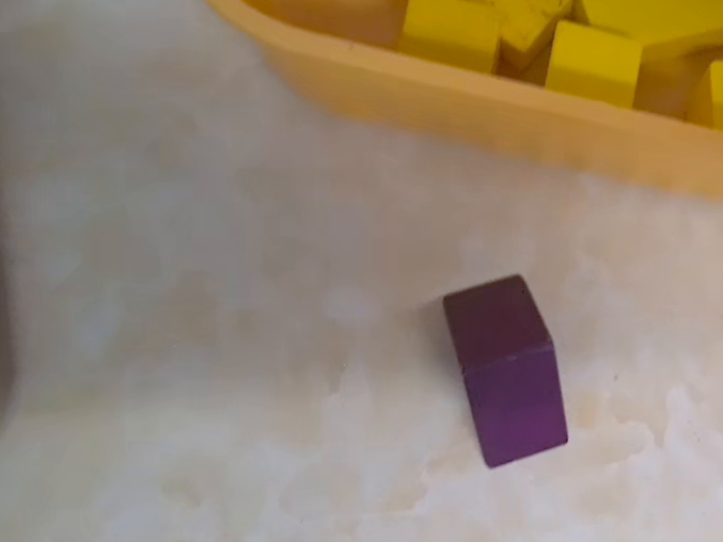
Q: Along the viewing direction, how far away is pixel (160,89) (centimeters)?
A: 28.5
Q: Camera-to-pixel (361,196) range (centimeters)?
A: 26.6
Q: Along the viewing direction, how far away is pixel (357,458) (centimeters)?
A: 24.3
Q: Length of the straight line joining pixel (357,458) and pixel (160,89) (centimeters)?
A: 13.5
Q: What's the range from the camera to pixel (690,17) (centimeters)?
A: 24.6
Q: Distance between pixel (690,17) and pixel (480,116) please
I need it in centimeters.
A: 9.5
